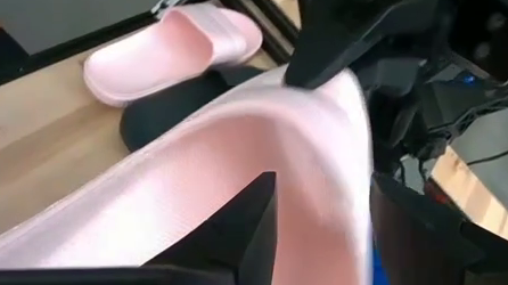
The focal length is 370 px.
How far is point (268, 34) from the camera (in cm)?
58.8
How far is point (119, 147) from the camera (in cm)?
41.3
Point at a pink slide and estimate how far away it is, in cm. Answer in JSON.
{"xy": [204, 35], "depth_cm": 48.2}
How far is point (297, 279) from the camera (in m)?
0.132
